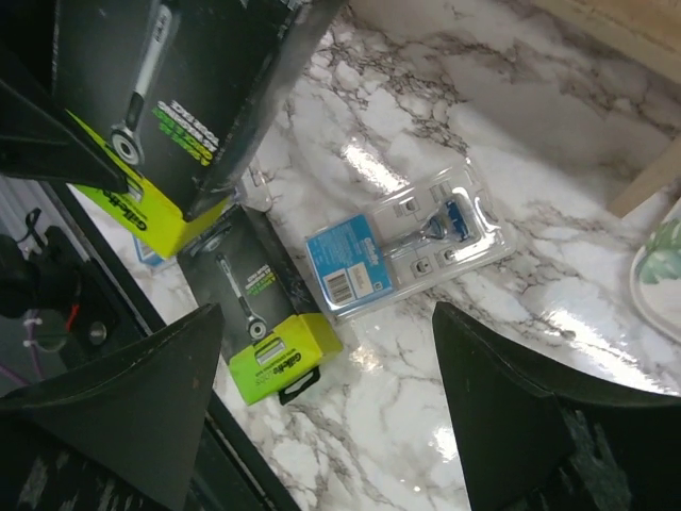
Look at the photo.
I need to know which of pixel [99, 460] and pixel [291, 208] is farther from the camera. Return JSON. -> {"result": "pixel [291, 208]"}
Need to know if pixel [361, 396] is further from the camera than pixel [284, 91]. Return JSON. -> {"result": true}
what depth is pixel [326, 409] at
Report lengths in mm. A rough figure will do. Return JSON. -> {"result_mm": 431}
How far does pixel [517, 437] lie from the point of view of this shot in mm? A rough figure will do. Return JSON. -> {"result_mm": 78}
Depth to pixel [181, 300], please. Report lengths in mm. A rough figure will do. Return JSON. -> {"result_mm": 513}
What is the direct line distance between pixel [291, 208] and pixel [326, 409] in mm? A rough figure will do. Return JSON. -> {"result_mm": 220}
Using depth, how far is pixel [284, 91] from pixel [361, 396] in mm? A rough figure will do. Return JSON. -> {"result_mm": 313}
